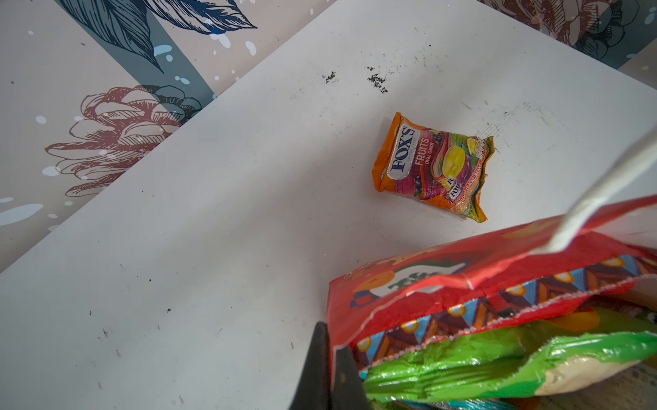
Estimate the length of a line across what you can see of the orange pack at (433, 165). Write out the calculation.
True span ≈ 15.4 cm
Edges: (379, 152), (483, 178)
Apparent span = √((483 − 379)² + (178 − 152)²) = 107 px
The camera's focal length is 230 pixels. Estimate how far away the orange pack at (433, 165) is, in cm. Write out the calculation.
Depth = focal length × true span / apparent span = 230 × 15.4 / 107 = 33.1 cm
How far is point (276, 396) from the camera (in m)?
0.296
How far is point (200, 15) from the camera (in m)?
0.383
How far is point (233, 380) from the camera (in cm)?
30.6
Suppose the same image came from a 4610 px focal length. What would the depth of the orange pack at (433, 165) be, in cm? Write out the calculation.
Depth = focal length × true span / apparent span = 4610 × 15.4 / 107 = 663.5 cm
